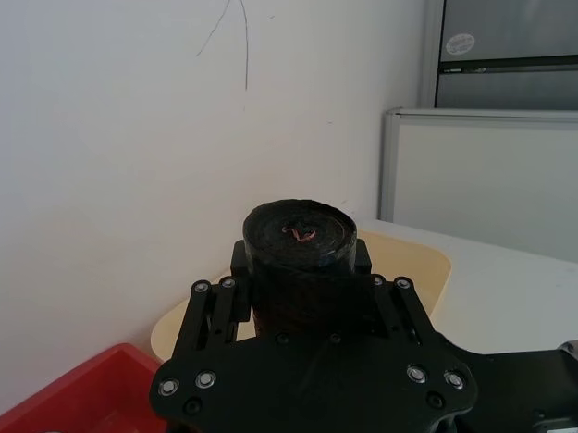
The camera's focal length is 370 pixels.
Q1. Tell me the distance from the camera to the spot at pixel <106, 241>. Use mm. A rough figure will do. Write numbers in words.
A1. Three hundred forty-eight millimetres.

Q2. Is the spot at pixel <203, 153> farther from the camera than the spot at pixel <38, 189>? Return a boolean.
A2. True

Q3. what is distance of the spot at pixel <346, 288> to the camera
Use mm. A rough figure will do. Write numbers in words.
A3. One hundred forty-one millimetres.

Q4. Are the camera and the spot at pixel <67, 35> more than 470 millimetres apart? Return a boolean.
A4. False

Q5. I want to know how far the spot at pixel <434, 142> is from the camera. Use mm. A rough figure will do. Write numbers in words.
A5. Eight hundred millimetres.

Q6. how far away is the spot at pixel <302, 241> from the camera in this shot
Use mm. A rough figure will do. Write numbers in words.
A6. One hundred fifty-five millimetres.

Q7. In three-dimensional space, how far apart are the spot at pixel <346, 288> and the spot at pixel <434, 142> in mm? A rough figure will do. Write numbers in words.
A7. Seven hundred fifty millimetres.

